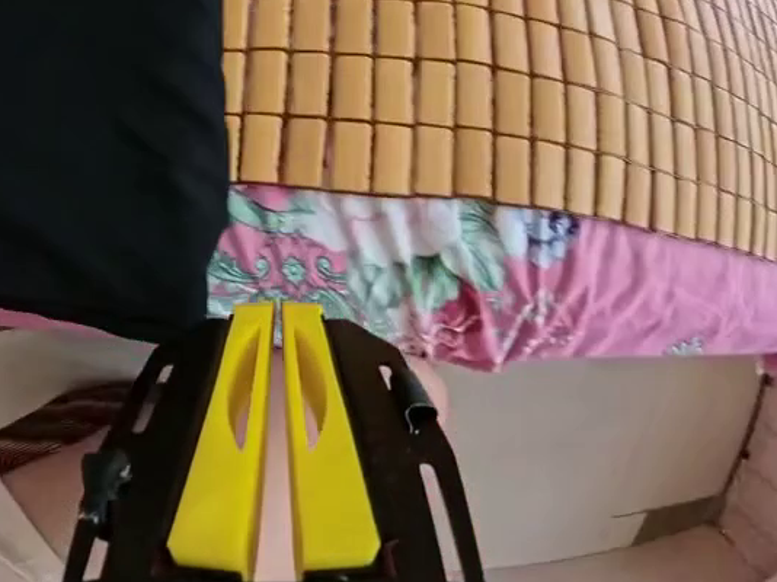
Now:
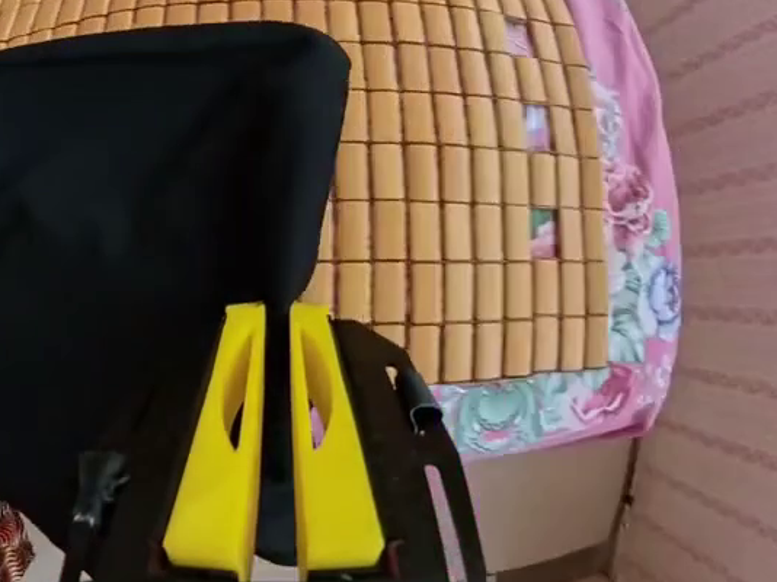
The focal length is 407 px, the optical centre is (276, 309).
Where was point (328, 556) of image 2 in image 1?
on the gripper
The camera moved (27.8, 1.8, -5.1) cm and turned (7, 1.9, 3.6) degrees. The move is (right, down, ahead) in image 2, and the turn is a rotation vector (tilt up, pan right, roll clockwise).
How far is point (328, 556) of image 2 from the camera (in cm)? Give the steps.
Match in image 1: it moves with the camera, so can't triangulate
Depth ≈ 5.8 cm
